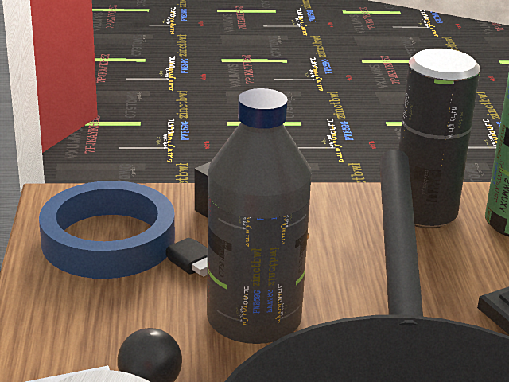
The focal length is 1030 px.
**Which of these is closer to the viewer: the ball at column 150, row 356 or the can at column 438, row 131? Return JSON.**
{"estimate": "ball"}

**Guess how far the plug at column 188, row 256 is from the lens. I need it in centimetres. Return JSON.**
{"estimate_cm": 75.2}

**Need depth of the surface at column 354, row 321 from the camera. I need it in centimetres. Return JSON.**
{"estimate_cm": 63.6}

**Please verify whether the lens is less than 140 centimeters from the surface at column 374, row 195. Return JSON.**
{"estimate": true}

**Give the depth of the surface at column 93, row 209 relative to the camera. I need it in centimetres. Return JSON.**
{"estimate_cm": 81.3}

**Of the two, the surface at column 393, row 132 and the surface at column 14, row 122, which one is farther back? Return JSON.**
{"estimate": "surface at column 393, row 132"}

